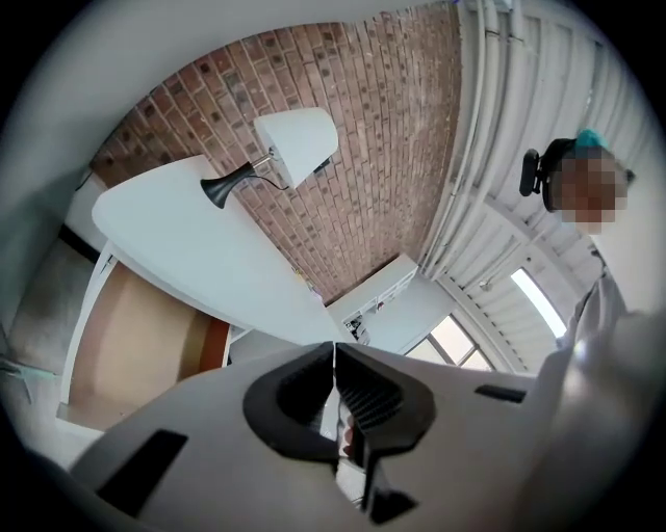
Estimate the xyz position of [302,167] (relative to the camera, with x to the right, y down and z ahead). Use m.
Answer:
(-0.080, -0.238, 0.356)

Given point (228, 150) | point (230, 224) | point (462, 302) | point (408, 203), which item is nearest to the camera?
point (230, 224)

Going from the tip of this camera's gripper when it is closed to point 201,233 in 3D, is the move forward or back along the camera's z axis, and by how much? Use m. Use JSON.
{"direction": "forward", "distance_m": 0.123}

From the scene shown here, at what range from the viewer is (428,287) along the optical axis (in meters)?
2.901

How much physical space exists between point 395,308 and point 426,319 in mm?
632

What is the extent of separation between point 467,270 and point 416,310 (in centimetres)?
119.1

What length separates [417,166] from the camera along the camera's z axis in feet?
3.574

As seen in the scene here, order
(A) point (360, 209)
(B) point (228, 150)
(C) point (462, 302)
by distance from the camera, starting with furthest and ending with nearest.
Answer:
(C) point (462, 302) > (A) point (360, 209) > (B) point (228, 150)

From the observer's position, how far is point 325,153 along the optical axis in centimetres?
37.8

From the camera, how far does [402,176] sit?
1084mm

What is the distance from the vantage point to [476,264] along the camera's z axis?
205.3 centimetres

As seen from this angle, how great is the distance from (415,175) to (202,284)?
151.6cm

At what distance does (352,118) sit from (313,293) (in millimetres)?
1116

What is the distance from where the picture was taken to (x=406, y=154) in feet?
3.098

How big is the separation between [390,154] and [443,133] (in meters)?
0.680

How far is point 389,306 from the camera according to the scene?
2.873 metres

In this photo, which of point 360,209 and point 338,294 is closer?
point 360,209

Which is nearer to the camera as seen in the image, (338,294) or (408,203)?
(408,203)

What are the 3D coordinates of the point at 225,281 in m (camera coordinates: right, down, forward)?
(-0.186, 0.032, 0.237)

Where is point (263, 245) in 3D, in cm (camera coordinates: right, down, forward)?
(-30.2, -7.1, 63.9)

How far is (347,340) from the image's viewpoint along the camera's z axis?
65.34 inches

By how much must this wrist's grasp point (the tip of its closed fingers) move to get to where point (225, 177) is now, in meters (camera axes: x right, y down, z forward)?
(-0.296, -0.279, 0.227)

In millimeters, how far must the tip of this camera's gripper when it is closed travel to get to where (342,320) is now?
1772

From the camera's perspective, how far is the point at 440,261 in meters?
2.316

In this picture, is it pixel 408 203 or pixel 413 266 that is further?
pixel 413 266

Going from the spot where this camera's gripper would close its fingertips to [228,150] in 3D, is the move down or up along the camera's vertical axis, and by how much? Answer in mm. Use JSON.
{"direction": "up", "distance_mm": 500}

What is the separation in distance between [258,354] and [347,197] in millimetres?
1136
